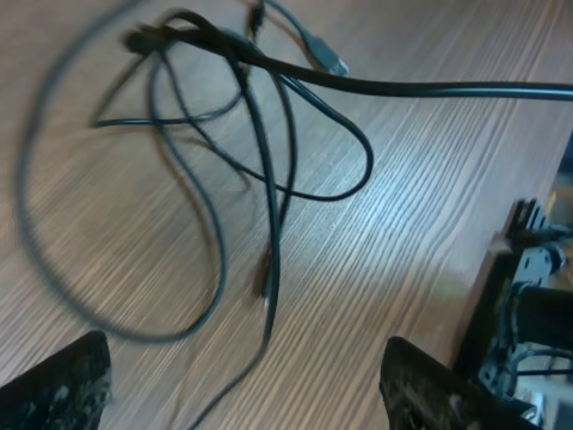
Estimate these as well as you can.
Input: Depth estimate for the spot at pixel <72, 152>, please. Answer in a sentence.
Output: Relative to the camera, the spot at pixel <72, 152> sits at a depth of 21 cm.
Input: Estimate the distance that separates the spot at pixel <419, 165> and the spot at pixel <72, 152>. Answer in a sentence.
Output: A straight line from the spot at pixel <419, 165> to the spot at pixel <72, 152> would be 32 cm long.
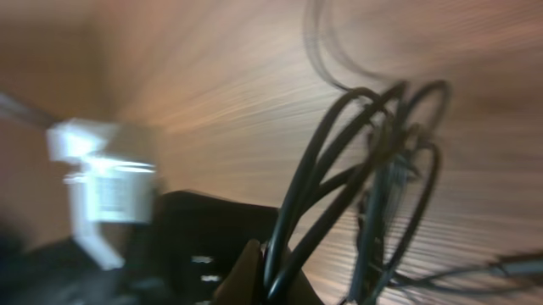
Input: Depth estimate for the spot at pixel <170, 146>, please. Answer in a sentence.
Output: Relative to the camera, the spot at pixel <170, 146> sits at a depth of 56 cm.
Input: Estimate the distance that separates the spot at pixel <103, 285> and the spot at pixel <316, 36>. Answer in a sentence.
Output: A straight line from the spot at pixel <103, 285> to the spot at pixel <316, 36> would be 26 cm long.
